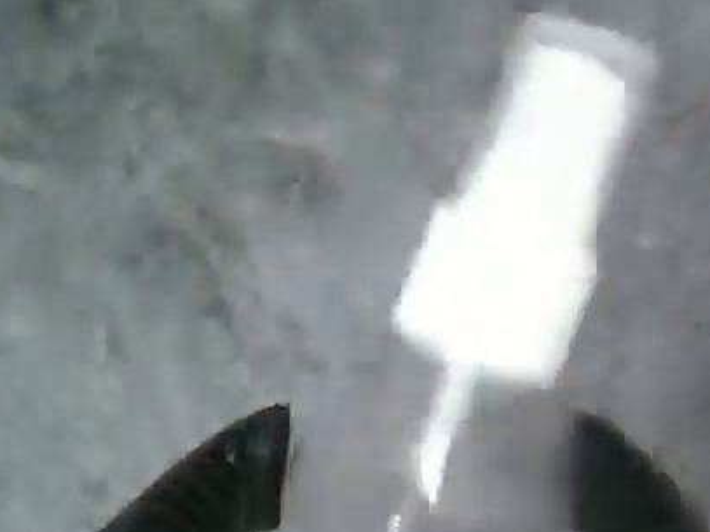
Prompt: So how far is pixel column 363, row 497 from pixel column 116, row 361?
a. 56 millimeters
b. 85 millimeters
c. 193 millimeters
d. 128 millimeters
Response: a

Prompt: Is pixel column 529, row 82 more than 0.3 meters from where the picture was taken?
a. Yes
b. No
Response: b

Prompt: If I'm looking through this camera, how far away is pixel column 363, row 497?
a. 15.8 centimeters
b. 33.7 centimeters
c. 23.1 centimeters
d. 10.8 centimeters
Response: a

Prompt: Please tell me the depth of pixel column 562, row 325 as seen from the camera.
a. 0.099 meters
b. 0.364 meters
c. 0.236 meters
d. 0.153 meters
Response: d

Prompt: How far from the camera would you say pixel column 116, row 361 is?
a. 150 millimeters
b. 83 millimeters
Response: a

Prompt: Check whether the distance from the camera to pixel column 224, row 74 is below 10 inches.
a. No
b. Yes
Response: b

